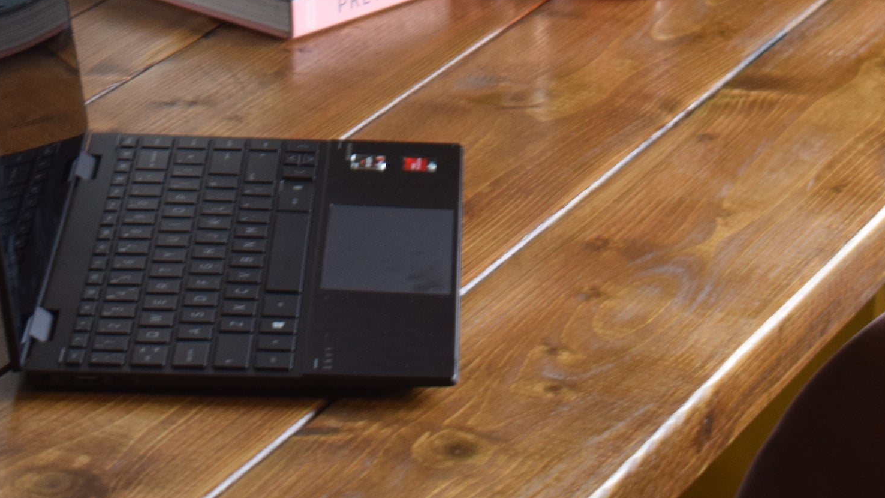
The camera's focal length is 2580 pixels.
Operator: Depth of the laptop keyboard from the viewer?
Robot: Around 1.26 meters.
